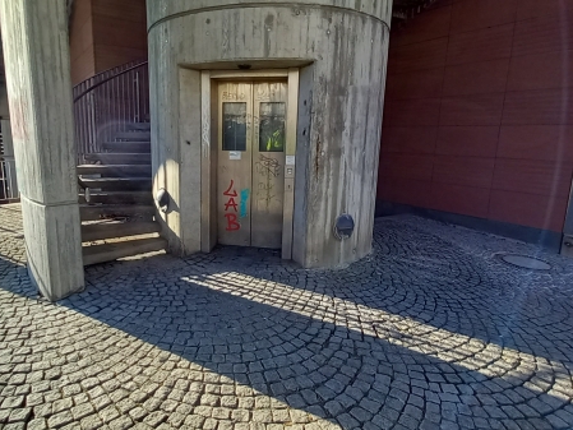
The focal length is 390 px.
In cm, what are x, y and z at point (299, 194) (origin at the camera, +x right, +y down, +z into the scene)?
(14, -27, 532)

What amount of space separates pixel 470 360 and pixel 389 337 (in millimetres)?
633

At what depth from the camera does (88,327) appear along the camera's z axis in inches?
136

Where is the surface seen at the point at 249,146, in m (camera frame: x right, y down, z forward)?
(-0.57, -1.02, 5.75)

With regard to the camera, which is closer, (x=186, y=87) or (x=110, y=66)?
(x=186, y=87)

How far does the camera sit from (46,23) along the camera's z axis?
11.6ft

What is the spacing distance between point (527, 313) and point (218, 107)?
14.8 feet

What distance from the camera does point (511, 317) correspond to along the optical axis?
4345mm

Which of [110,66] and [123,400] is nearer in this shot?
[123,400]

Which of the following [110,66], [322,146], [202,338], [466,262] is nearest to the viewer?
[202,338]

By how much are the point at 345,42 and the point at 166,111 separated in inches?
96.6

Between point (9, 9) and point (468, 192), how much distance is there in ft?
25.6

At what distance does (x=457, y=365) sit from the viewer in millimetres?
3338

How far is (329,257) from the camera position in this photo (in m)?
5.49

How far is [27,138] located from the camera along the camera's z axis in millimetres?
3824

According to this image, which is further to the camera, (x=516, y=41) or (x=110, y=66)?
(x=110, y=66)

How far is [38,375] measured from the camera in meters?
2.68

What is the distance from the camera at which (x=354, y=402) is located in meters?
2.76

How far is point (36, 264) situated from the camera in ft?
13.5

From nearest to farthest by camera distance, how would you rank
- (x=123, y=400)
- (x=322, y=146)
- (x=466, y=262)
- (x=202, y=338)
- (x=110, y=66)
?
1. (x=123, y=400)
2. (x=202, y=338)
3. (x=322, y=146)
4. (x=466, y=262)
5. (x=110, y=66)

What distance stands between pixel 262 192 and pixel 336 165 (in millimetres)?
1240

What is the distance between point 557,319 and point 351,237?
2377 millimetres

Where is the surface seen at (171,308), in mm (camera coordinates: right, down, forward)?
(-1203, 964, 3940)
